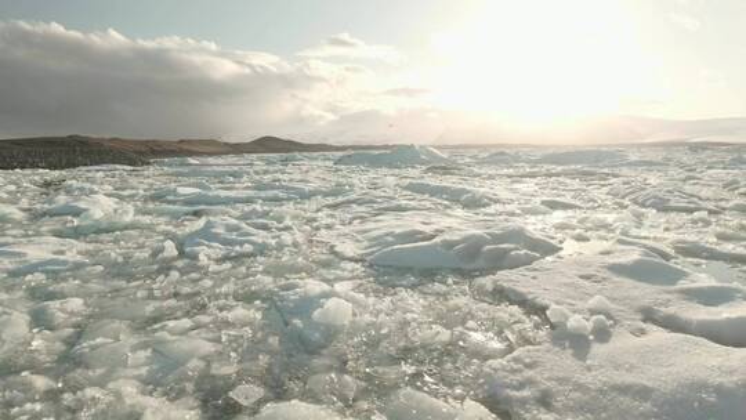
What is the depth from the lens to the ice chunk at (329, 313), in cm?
329.9
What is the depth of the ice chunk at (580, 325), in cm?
307.2
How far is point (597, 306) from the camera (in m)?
3.447
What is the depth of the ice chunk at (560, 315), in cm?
326.9
